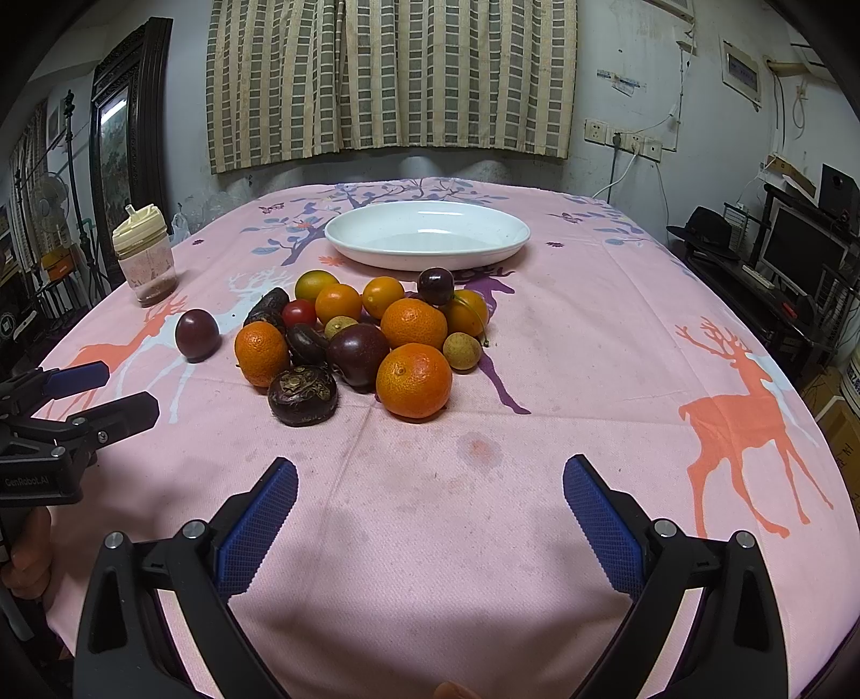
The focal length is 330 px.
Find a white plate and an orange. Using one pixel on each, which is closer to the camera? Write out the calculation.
White plate: pixel (413, 236), depth ≈ 42.5 cm
Orange: pixel (413, 379), depth ≈ 17.6 cm
Comparison: 17.6 < 42.5
Closer to the camera: orange
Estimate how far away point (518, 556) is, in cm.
12.4
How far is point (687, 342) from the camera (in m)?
0.243
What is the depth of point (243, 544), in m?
0.066
